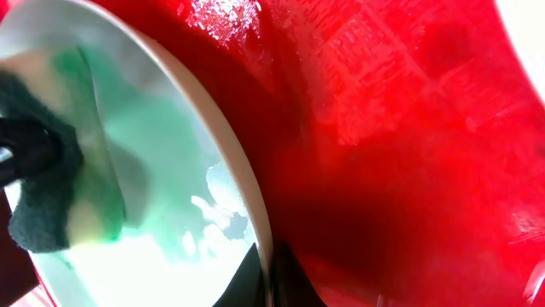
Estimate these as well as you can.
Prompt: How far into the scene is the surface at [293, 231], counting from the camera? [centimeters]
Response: Maybe 9.0 centimeters.

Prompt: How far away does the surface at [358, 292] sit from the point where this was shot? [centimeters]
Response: It's about 8.4 centimeters away.

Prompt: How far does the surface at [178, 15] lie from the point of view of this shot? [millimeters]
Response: I'd estimate 92 millimeters.

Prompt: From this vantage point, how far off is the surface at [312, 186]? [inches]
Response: Looks like 3.2 inches.

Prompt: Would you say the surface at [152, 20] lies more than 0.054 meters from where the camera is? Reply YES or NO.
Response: YES

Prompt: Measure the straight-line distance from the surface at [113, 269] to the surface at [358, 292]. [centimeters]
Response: Roughly 12.6 centimeters.

